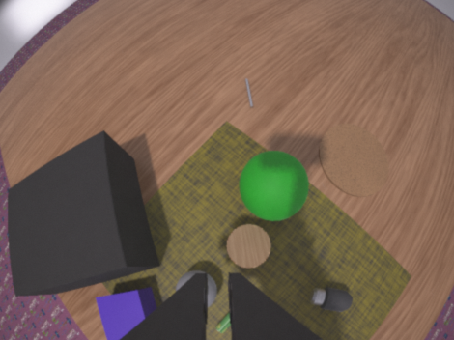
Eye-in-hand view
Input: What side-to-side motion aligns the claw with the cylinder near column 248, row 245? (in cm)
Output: right 3.0 cm
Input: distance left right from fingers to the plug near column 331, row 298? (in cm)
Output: right 10.9 cm
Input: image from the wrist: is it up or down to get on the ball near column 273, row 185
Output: up
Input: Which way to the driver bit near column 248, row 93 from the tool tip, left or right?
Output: right
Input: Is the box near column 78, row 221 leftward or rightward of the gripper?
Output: left
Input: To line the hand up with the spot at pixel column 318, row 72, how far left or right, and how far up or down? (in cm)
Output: right 15.2 cm / up 12.0 cm
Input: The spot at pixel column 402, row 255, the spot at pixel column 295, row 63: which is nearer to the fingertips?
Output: the spot at pixel column 402, row 255
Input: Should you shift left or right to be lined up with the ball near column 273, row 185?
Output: right
